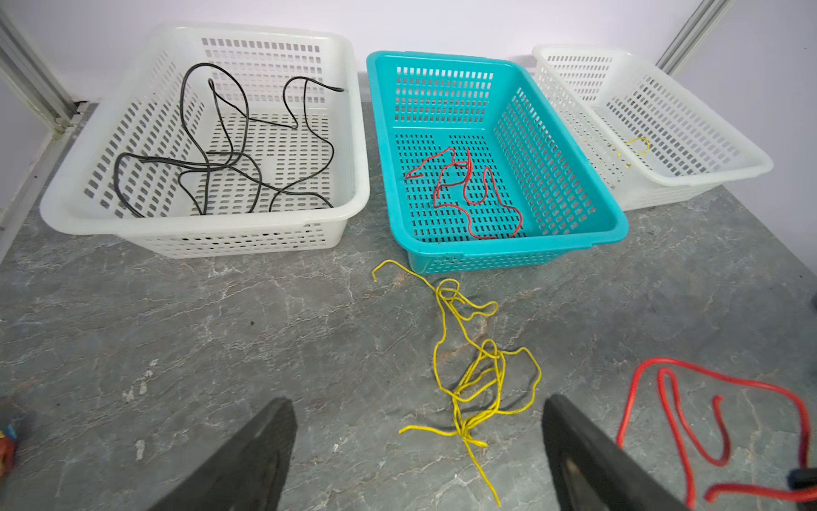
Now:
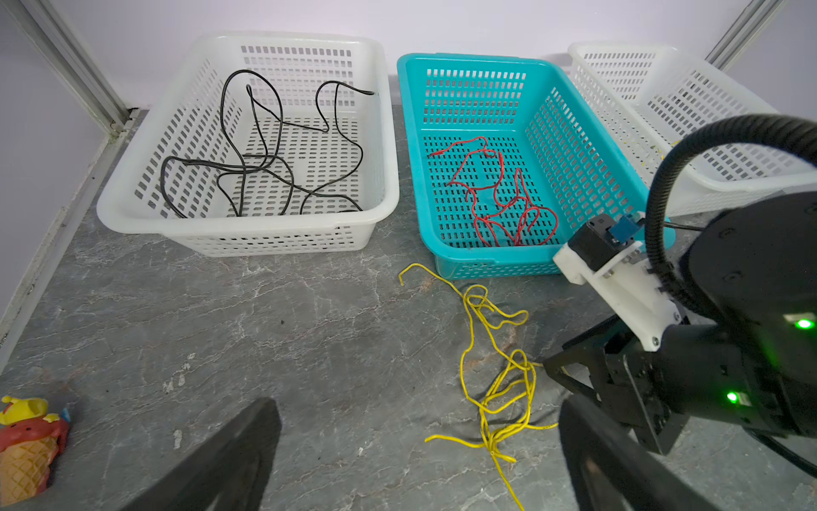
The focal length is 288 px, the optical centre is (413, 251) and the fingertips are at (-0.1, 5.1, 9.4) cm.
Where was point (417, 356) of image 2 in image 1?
[391, 351]
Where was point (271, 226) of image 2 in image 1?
[238, 225]
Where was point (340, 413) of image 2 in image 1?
[314, 411]
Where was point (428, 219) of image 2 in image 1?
[399, 215]
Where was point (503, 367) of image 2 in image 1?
[474, 357]
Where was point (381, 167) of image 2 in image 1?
[351, 165]
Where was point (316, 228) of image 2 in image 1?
[285, 226]
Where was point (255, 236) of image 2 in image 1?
[220, 235]
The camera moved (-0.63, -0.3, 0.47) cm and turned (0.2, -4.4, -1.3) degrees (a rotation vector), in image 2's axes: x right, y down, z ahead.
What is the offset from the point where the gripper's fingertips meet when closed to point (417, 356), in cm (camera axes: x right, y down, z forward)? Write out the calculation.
Match in image 1: (391, 351)
Lens distortion: small
Without the rotation = (391, 351) rotated by (-0.2, 4.4, 1.3) degrees = (411, 352)
Parallax in x = 411 - 417 = -6 px, too small to triangulate
Estimated depth ~ 30.7 cm
Right of the camera ~ 0.4 cm
Down from the camera ~ 10.5 cm
Offset = (right, down, depth) - fingertips = (0.4, 10.5, 30.7) - (-0.1, 5.1, 9.4) = (0.5, 5.4, 21.3) cm
Between the fingers? no
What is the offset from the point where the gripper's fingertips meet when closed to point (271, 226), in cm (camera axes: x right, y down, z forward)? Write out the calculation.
Match in image 1: (238, 225)
Lens distortion: small
Without the rotation = (238, 225) rotated by (-0.2, 4.4, 1.3) degrees = (268, 224)
Parallax in x = 268 - 271 = -3 px, too small to triangulate
Estimated depth ~ 25.3 cm
Right of the camera = (x - centre x) * depth / focal length = (271 - 413) * 25.3 / 288 = -12.5 cm
Down from the camera = (y - centre y) * depth / focal length = (226 - 251) * 25.3 / 288 = -2.2 cm
Offset = (right, down, depth) - fingertips = (-12.5, -2.2, 25.3) - (-0.1, 5.1, 9.4) = (-12.4, -7.3, 15.9) cm
Between the fingers? no
